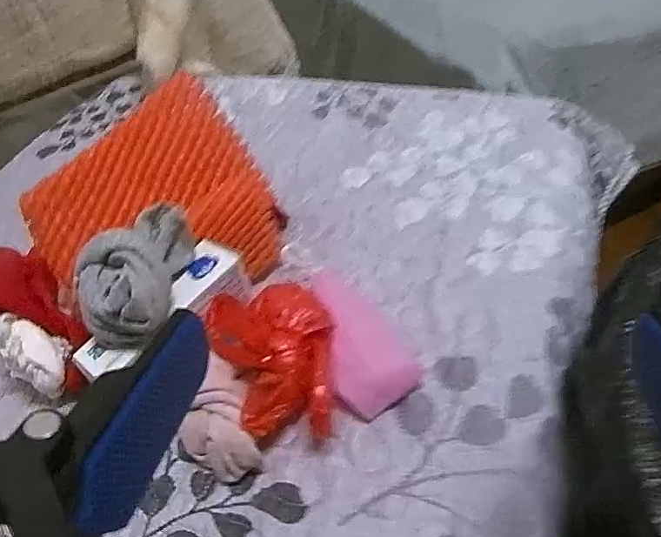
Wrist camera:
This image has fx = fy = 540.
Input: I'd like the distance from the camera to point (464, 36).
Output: 71.3 cm
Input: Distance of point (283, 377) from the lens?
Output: 24.9 cm
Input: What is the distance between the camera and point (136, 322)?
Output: 23.1 cm
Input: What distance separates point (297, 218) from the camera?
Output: 39.0 cm
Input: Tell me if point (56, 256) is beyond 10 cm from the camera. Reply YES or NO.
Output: YES
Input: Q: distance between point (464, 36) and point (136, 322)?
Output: 66.6 cm
